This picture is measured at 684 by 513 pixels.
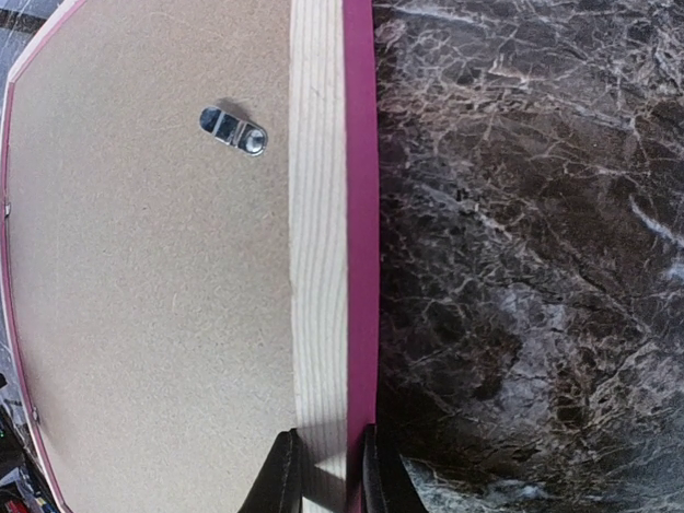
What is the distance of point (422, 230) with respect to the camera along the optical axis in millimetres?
90

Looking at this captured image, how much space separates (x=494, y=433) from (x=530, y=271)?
0.043m

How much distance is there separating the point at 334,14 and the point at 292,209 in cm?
4.7

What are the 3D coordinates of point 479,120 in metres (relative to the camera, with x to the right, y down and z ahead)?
(0.033, -0.032, 0.081)

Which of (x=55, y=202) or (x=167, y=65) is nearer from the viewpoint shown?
(x=167, y=65)

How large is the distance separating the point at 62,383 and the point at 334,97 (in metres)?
0.251

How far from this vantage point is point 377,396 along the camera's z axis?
9.9cm

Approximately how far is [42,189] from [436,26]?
0.786ft

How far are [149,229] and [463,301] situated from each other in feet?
0.373

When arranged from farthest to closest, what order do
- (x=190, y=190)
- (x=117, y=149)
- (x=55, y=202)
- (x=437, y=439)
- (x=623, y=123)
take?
(x=55, y=202), (x=117, y=149), (x=190, y=190), (x=437, y=439), (x=623, y=123)

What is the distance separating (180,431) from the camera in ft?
0.441

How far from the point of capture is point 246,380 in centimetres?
11.3

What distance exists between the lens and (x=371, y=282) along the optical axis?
0.088m

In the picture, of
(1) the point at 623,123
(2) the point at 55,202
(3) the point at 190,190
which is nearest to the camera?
(1) the point at 623,123

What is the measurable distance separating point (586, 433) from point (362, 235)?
0.076 metres

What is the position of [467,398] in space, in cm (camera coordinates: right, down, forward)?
(3.2, 3.6, 8.7)

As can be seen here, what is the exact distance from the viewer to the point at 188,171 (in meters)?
0.118

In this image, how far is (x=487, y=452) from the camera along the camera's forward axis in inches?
3.36

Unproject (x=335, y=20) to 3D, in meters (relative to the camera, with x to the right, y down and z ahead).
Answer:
(-0.001, -0.054, 0.075)

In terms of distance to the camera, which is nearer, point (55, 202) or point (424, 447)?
point (424, 447)

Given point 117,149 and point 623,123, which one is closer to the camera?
point 623,123

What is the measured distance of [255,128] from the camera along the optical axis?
103 mm

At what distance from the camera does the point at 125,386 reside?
0.152m
